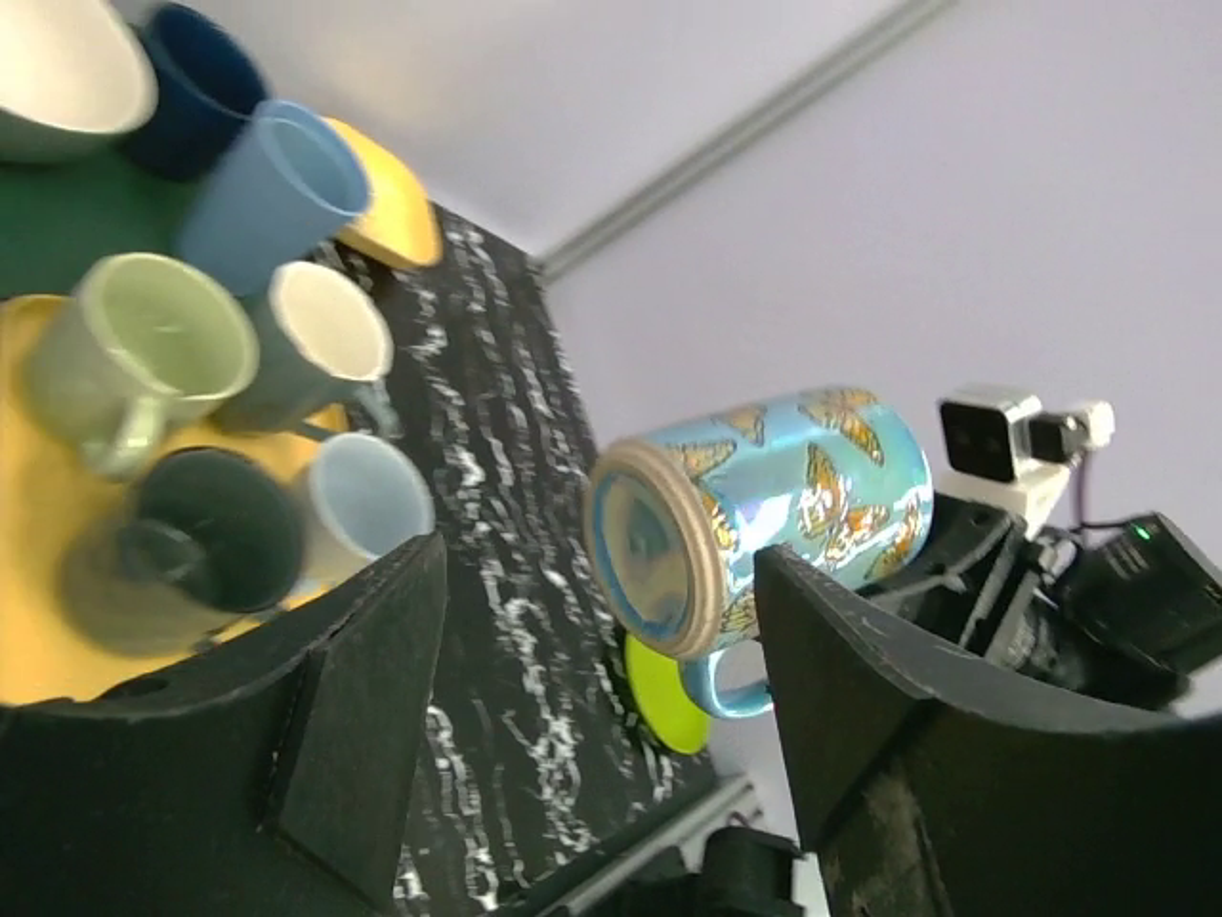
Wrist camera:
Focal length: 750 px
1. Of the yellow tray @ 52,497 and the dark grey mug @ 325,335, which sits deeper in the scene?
dark grey mug
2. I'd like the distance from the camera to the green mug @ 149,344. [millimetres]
431
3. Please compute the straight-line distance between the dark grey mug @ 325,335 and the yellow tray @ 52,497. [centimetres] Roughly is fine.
17
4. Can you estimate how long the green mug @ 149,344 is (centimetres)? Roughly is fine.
12
